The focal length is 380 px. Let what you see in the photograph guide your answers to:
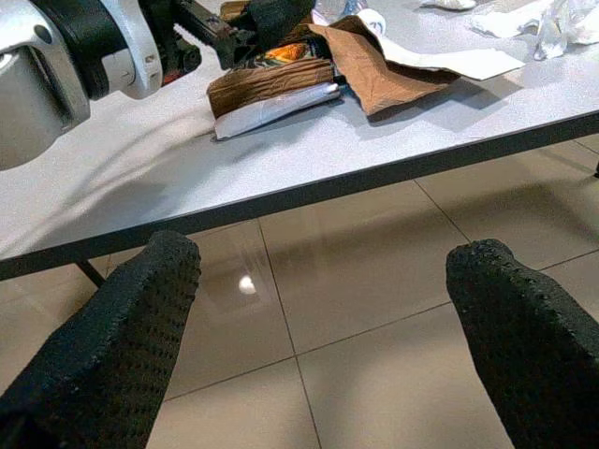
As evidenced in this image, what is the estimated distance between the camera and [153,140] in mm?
292

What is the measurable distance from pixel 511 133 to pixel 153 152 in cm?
24.4

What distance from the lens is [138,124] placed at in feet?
1.041

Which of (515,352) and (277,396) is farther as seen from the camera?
(277,396)

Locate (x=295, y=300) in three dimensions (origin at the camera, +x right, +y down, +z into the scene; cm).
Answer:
(-0.9, 20.8, 98.6)

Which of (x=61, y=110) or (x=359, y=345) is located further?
(x=359, y=345)

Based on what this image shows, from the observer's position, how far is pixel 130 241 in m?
0.246

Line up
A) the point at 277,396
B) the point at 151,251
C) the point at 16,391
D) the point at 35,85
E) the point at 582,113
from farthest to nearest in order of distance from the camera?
the point at 277,396, the point at 582,113, the point at 35,85, the point at 151,251, the point at 16,391

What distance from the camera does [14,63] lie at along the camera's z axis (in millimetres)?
156

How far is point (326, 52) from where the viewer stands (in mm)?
298

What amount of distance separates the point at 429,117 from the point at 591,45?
0.423 feet

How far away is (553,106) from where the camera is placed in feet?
0.769

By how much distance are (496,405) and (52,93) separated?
0.212m

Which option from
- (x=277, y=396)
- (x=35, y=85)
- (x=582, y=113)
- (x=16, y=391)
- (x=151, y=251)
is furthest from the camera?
(x=277, y=396)

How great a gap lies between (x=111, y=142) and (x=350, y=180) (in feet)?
0.647

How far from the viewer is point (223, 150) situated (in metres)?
0.270

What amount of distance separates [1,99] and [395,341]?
2.772 ft

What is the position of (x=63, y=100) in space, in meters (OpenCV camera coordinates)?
(-0.114, -0.058, 0.181)

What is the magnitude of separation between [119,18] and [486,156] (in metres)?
0.221

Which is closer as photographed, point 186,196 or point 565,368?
point 565,368

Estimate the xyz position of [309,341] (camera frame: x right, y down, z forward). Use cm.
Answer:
(2.5, 28.8, 90.0)

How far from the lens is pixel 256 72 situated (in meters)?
0.286

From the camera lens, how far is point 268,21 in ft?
0.739
